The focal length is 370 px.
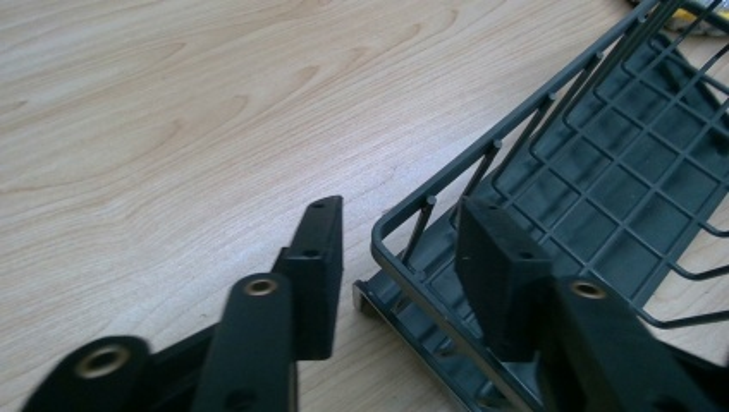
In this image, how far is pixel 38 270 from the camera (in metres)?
0.18

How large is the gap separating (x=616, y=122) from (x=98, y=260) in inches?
12.25

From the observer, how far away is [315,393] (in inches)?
6.65

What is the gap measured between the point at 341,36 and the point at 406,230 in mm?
148

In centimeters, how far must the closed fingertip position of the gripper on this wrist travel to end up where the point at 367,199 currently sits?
9.7

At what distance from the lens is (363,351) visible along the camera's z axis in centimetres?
17.7

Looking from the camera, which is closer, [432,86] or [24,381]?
[24,381]

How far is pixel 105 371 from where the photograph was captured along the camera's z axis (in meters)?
0.05

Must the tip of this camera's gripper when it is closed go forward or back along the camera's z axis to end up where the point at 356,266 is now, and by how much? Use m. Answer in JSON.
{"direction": "forward", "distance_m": 0.080}

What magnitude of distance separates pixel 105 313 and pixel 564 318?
7.77 inches

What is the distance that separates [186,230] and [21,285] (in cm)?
7.9

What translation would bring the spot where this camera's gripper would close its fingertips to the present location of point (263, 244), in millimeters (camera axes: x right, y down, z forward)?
(-62, 13, 82)

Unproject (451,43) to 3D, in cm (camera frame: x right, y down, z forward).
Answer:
(6.1, -11.4, 26.1)

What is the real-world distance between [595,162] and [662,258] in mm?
65

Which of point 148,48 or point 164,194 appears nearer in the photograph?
point 164,194

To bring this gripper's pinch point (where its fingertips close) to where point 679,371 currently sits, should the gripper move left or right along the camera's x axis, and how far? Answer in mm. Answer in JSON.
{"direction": "right", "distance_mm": 34}

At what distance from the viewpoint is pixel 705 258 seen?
0.21 meters

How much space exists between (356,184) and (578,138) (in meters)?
0.14

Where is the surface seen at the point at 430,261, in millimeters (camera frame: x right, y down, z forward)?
(35, 29, 198)

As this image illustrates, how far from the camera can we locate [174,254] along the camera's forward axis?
0.19m

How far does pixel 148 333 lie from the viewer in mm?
174

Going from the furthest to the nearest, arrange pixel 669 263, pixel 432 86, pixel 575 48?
pixel 575 48
pixel 432 86
pixel 669 263

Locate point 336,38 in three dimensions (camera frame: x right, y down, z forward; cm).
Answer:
(-2.0, -11.6, 25.8)

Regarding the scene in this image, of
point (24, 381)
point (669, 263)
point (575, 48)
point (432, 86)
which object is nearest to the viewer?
point (24, 381)

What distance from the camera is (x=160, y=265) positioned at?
18.8 centimetres

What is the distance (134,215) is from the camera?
198mm

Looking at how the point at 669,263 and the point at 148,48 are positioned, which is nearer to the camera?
the point at 669,263
